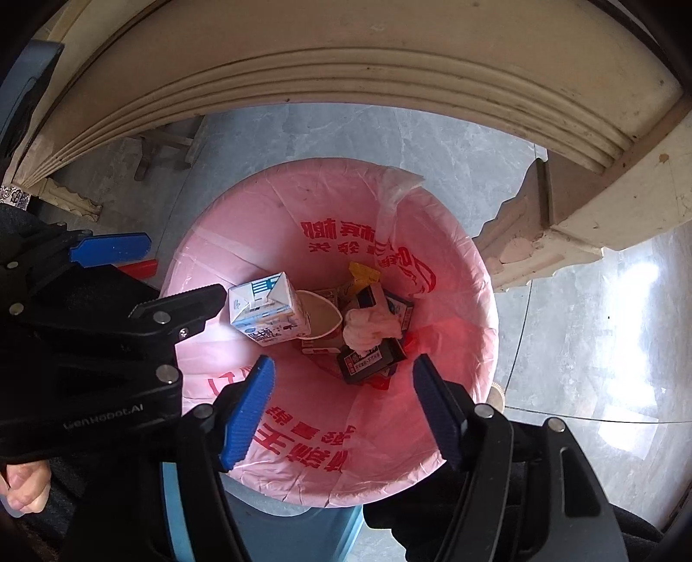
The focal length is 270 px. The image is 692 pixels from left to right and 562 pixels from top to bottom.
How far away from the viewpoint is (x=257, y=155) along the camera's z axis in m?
0.510

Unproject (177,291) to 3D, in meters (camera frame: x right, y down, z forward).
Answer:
(-0.139, 0.000, 0.193)

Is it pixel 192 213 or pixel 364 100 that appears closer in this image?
pixel 364 100

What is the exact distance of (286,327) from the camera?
0.266 m

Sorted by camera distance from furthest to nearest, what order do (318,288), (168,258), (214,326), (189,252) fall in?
(168,258) > (318,288) > (214,326) > (189,252)

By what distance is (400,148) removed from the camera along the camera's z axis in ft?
1.504

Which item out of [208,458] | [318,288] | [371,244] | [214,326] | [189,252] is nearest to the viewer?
[208,458]

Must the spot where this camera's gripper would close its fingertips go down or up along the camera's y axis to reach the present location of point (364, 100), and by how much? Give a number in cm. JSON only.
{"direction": "up", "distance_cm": 11.8}

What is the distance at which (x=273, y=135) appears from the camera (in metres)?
0.512

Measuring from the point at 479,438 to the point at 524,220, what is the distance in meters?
0.173

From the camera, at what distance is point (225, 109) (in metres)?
0.108

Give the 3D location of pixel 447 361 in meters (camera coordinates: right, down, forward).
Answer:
(0.081, 0.054, 0.189)

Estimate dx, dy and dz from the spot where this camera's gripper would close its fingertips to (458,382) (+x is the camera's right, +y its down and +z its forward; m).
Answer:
(0.077, 0.025, 0.031)

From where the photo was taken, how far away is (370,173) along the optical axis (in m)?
0.167

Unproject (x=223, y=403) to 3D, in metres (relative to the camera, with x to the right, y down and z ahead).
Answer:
(-0.041, 0.039, 0.080)

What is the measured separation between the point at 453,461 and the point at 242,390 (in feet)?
0.254

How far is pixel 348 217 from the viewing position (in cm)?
23.4

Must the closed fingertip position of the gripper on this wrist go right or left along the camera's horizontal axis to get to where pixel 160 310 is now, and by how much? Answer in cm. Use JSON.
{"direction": "left", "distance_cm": 7.2}

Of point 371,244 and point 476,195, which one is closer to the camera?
point 371,244

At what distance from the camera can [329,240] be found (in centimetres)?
28.1

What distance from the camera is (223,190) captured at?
0.513 meters

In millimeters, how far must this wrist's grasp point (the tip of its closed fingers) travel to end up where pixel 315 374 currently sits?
250

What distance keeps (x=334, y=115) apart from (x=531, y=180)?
48.4cm

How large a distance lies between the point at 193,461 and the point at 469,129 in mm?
631

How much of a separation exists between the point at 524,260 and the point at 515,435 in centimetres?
17.8

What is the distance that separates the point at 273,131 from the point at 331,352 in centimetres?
49.3

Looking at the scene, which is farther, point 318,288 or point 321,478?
point 318,288
